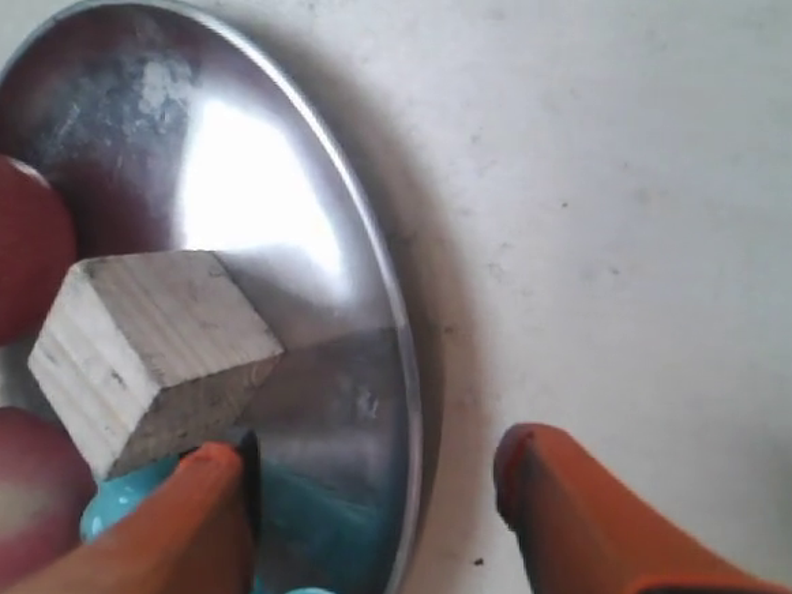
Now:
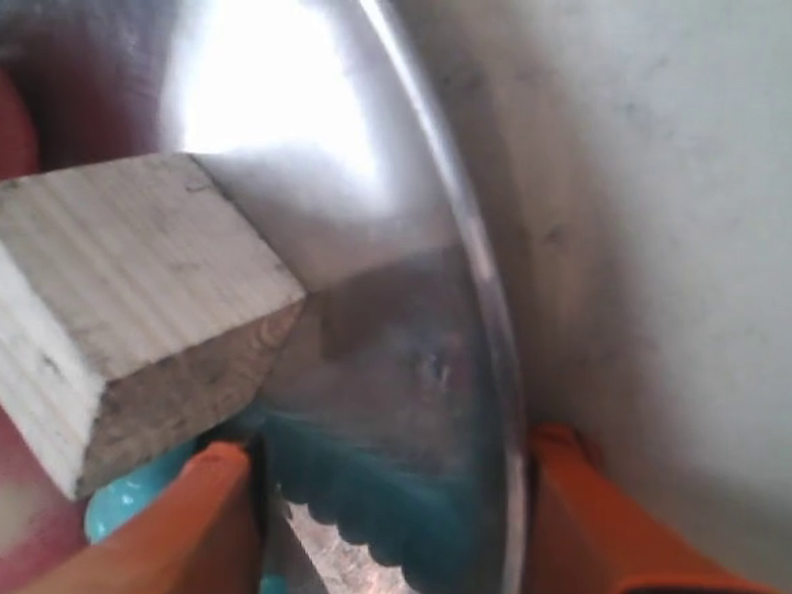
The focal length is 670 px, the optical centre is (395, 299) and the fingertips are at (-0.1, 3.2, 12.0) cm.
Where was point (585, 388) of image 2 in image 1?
[460, 422]
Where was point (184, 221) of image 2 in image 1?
[208, 295]
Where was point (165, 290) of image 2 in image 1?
[196, 338]
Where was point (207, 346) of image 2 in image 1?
[219, 376]
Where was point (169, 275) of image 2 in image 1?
[199, 329]
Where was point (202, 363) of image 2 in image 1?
[212, 388]
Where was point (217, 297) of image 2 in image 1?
[228, 346]
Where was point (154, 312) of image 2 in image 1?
[190, 350]
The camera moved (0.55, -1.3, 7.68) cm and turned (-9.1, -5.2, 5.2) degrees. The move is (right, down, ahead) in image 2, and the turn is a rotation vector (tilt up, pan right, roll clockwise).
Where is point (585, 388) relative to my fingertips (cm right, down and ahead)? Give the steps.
Match in image 1: (460, 422)
Lens distortion: small
With the camera's turn undone = (460, 422) rotated by (9.1, 5.2, -5.2) degrees = (527, 306)
Shift in y = 306 - 388 = -82 px
Pixels from centre = 306 - 299 = 7 px
Depth = (focal length · move down - pixels from centre · move ahead) / shift = (670 · (-1.3) - 7 · 7.68) / (-82) = (-871 - 53.76) / (-82) = -924.76 / (-82) = 11.3 cm
Right of the camera = (x - centre x) · depth / focal length = (585 - 395) · 11.3 / 670 = 3.2 cm
Down from the camera = (y - centre y) · depth / focal length = (388 - 299) · 11.3 / 670 = 1.5 cm
From the fingertips = (right, down, depth) - fingertips = (3.2, 1.5, 11.3) - (-0.1, 3.2, 12.0) = (3.3, -1.7, -0.7) cm
Between the fingers? no
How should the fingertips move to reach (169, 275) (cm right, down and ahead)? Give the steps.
Match in image 1: (199, 329)
Lens distortion: small
With the camera's turn undone = (199, 329) rotated by (9.1, 5.2, -5.2) degrees = (262, 237)
Shift in x = 262 - 169 = 93 px
Pixels from centre = 262 - 395 = -133 px
Depth = (focal length · move right - pixels from centre · move ahead) / shift = (670 · 0.55 - (-133) · 7.68) / 93 = (368.5 - (-1021.44)) / 93 = 1389.94 / 93 = 14.9 cm
Right of the camera = (x - centre x) · depth / focal length = (169 - 395) · 14.9 / 670 = -5.0 cm
Down from the camera = (y - centre y) · depth / focal length = (275 - 299) · 14.9 / 670 = -0.5 cm
From the fingertips = (right, down, depth) - fingertips = (-5.0, -0.5, 14.9) - (-0.1, 3.2, 12.0) = (-4.9, -3.7, 2.9) cm
Between the fingers? no
